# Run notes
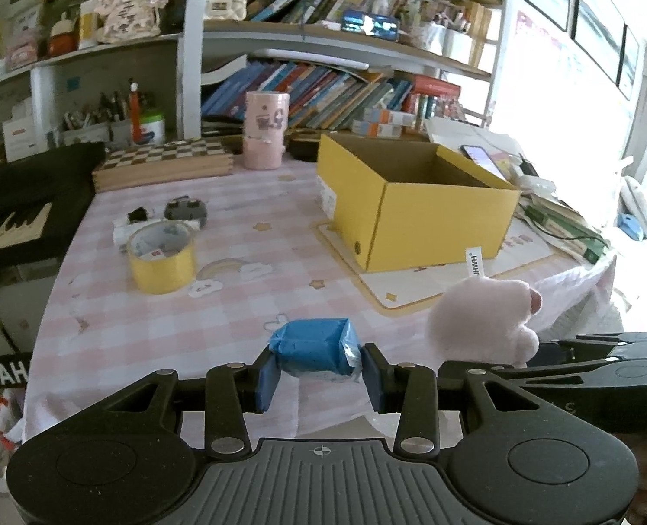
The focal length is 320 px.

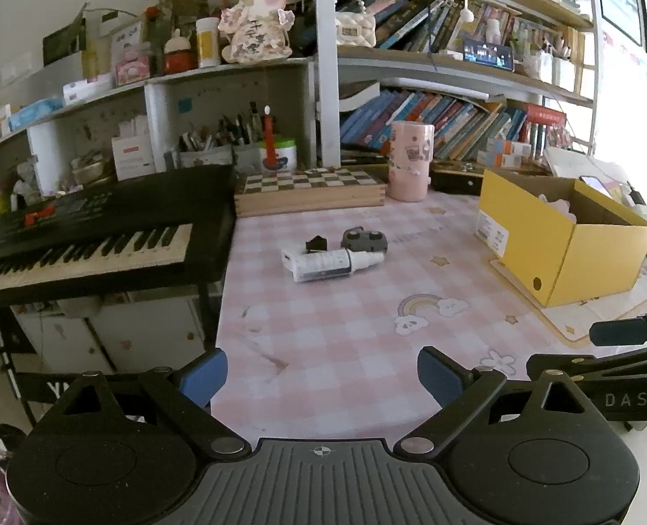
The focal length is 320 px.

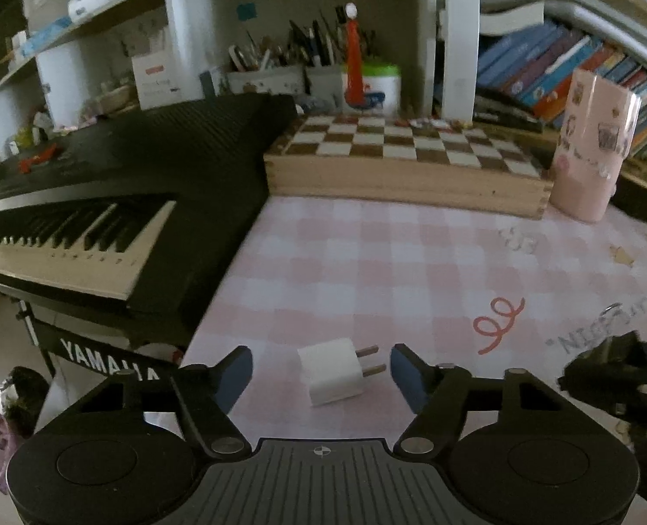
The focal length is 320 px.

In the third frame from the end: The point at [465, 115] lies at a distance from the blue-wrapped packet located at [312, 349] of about 45.0 inches.
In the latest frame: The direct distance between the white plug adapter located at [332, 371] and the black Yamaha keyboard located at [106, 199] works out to 13.3 inches.
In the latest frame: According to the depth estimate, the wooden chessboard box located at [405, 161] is 10.7 inches from the camera.
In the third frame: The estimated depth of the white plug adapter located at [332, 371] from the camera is 5.9 inches.
